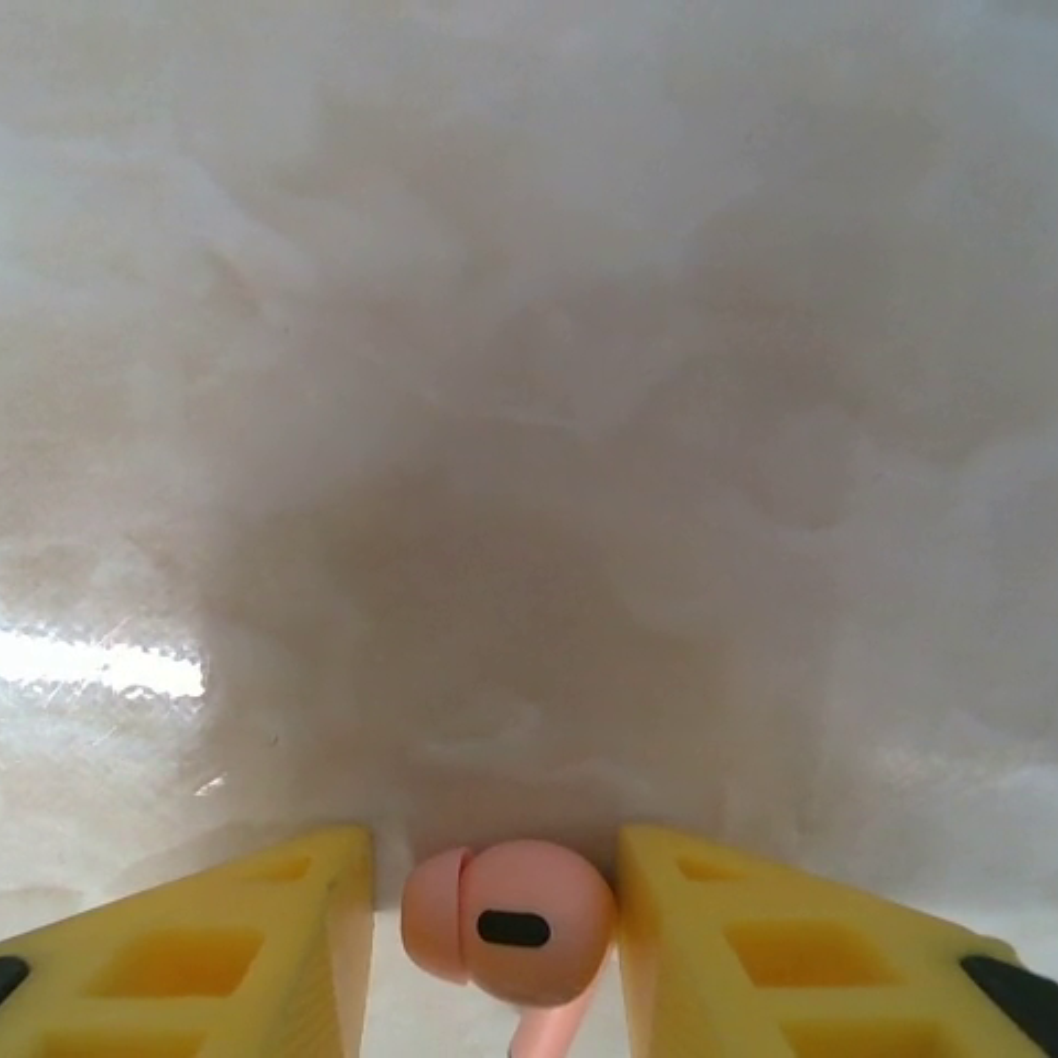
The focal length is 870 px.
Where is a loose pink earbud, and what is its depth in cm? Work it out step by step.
Position in the image: (508, 924)
Edge pixels: (471, 980), (587, 861)
Size in pixels = sqrt((587 - 471)^2 + (980 - 861)^2) = 166 px
Real size ≈ 1.6 cm
Distance = focal length * real size / size in pixels = 870 * 1.6 / 166 = 8.4 cm
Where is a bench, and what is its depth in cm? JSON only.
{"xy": [492, 441], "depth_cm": 7.7}
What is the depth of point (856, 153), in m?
0.07
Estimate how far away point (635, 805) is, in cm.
9.0
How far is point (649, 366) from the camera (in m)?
0.07
